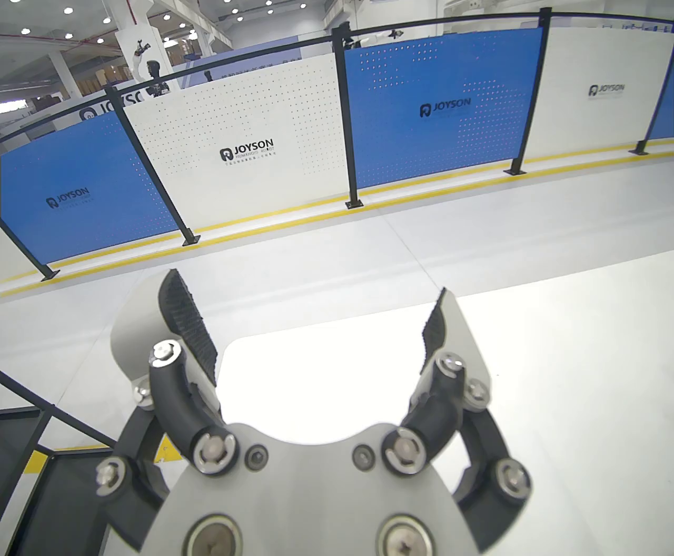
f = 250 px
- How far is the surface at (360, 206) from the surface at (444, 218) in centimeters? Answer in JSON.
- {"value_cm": 65}
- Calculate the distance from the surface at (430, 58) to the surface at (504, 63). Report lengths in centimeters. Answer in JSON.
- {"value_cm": 56}
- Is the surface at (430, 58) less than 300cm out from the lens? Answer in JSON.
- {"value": true}
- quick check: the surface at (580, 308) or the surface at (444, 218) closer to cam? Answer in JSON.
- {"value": "surface at (580, 308)"}
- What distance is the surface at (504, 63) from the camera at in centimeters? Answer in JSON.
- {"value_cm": 161}
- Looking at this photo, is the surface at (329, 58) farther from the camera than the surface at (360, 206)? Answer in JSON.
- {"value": false}
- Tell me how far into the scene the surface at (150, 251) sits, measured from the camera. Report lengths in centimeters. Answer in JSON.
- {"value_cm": 209}
